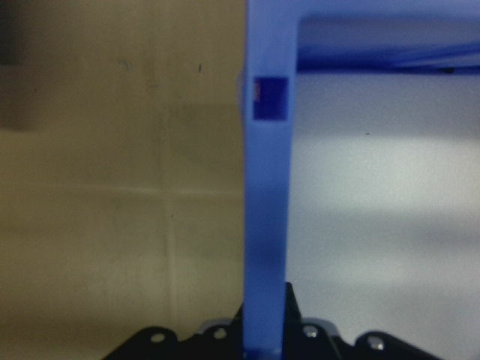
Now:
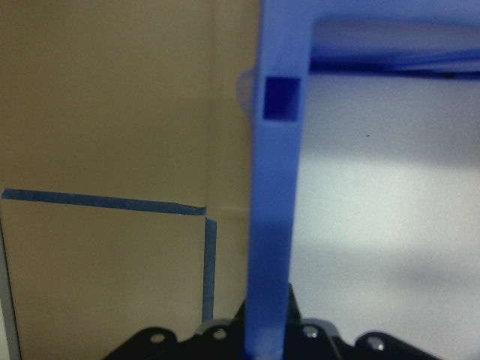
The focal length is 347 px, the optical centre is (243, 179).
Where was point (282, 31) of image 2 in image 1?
moved
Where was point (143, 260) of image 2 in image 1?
out of view
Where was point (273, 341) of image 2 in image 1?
moved
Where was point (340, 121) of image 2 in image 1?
out of view
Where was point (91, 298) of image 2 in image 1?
out of view
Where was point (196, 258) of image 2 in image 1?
out of view
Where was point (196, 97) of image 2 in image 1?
out of view
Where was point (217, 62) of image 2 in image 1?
out of view
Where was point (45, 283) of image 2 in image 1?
out of view
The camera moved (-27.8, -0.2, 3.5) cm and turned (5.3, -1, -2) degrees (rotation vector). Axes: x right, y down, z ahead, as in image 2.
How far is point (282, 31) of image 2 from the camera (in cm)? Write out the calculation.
Match in image 1: it moved, so can't triangulate
Estimated depth ~ 7.2 cm
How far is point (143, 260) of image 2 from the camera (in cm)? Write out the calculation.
Match in image 1: out of view, so can't triangulate
Estimated depth ~ 31.4 cm
